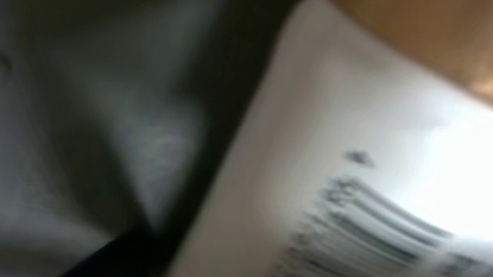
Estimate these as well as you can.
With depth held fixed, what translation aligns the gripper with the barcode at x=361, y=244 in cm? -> right: 1.2 centimeters, up: 3.2 centimeters
